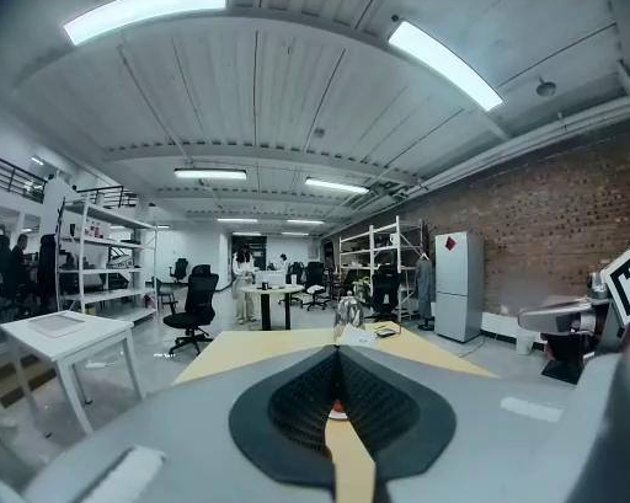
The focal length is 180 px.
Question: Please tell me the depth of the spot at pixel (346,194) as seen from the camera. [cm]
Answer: Around 439.7 cm.

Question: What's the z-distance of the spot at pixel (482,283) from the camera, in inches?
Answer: Around 78.9 in.

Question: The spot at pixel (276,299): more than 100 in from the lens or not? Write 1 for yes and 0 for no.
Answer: 1

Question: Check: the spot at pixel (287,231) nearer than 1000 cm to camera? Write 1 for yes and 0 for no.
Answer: 1

